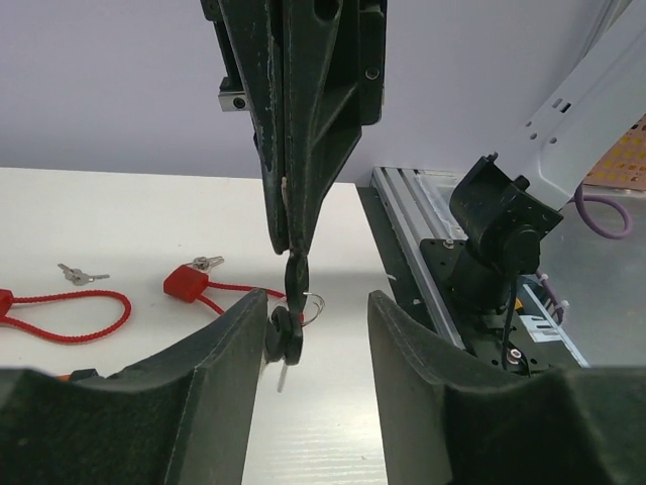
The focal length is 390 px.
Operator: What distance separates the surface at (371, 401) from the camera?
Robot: 32.6cm
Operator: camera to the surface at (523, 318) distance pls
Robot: 42.3cm
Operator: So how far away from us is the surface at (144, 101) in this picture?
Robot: 56.8cm
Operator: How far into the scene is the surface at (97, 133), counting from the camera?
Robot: 58.6cm
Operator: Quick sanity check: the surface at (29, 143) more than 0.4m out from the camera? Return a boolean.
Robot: True
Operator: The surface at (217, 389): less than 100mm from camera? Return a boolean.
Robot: True
